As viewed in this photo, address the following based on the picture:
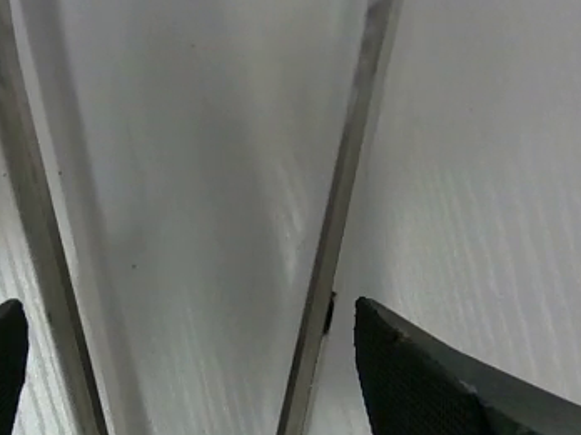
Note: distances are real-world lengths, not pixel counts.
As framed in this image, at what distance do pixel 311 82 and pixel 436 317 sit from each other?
0.069 metres

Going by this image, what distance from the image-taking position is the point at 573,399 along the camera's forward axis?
0.183 meters

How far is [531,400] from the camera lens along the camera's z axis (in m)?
0.093

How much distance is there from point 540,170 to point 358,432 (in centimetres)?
8.3

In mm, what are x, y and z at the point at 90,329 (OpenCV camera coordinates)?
(-53, 30, 168)

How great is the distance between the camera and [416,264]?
0.576 feet

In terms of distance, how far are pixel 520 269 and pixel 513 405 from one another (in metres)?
0.094

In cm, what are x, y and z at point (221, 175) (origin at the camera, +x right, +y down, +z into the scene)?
(-1.8, -1.1, 16.8)

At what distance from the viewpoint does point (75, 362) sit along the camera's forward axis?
169 mm

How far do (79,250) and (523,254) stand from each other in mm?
116

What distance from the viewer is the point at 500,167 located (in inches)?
6.91

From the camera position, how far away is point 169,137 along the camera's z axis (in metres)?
0.166

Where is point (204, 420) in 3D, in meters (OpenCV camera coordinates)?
(-0.023, 0.055, 0.174)

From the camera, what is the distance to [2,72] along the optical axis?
16.0 centimetres

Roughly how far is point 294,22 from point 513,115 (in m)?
0.060

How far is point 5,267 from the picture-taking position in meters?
0.165

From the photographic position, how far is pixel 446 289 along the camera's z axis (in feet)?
0.581

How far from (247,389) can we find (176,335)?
24 mm
